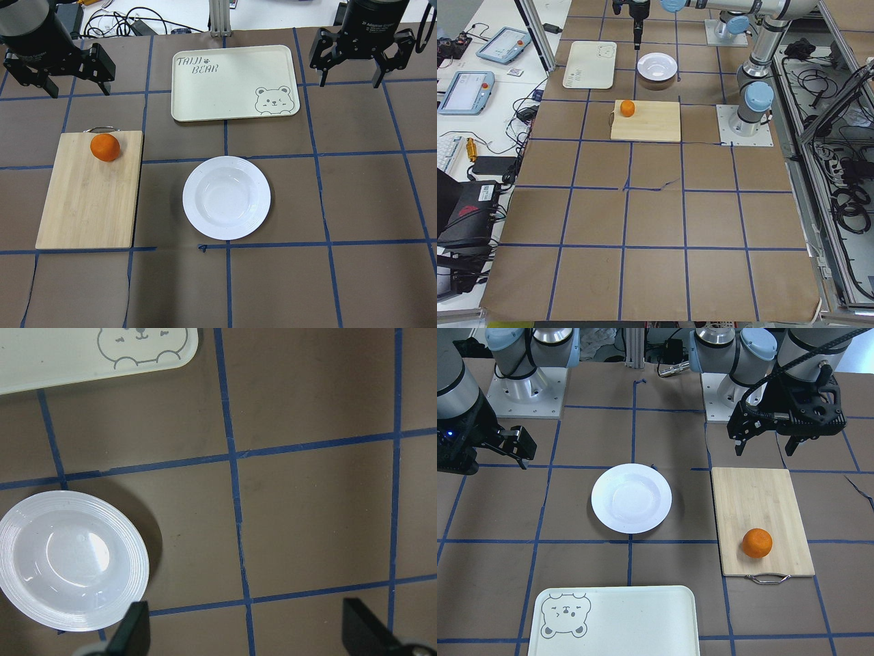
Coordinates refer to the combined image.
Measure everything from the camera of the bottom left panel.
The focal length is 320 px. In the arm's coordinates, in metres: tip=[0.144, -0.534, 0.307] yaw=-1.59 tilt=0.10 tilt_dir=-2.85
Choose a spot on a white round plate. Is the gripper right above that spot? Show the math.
White round plate: at (68, 560)
Going straight down, the gripper lands at: (222, 488)
Offset right in the image ≈ -0.235 m
Offset up in the image ≈ -0.103 m
Image right, in the arm's axes = (cos(yaw), sin(yaw)) = (cos(-1.59), sin(-1.59)) = (-0.019, -1.000)
Image up, in the arm's axes = (-sin(yaw), cos(yaw)) = (1.000, -0.019)
Move = offset right × image right + offset up × image up = -0.235 × (-0.019, -1.000) + (-0.103) × (1.000, -0.019) = (-0.099, 0.237) m
Target = tip + move = (0.144, -0.534) + (-0.099, 0.237) = (0.045, -0.297) m
Length of the move = √((-0.099)² + 0.237²) = 0.257 m
Lined up (within 0.02 m)? 0.257 ≥ 0.02, so no
